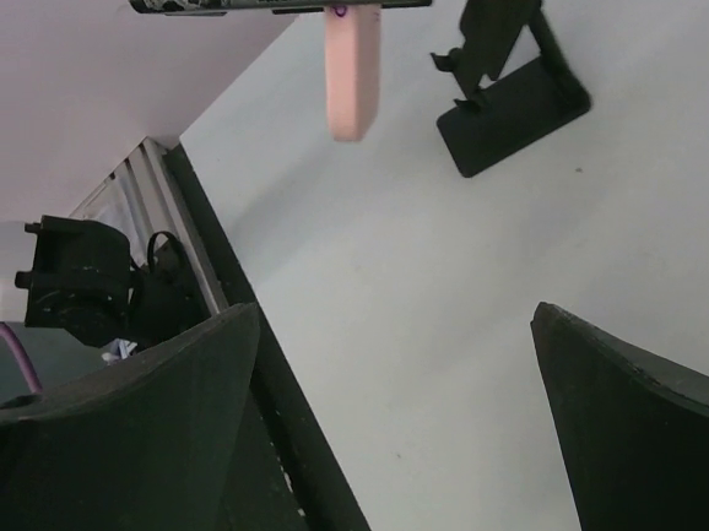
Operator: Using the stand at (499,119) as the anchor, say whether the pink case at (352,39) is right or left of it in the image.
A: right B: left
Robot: B
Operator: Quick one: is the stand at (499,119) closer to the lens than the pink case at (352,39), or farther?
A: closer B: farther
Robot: B
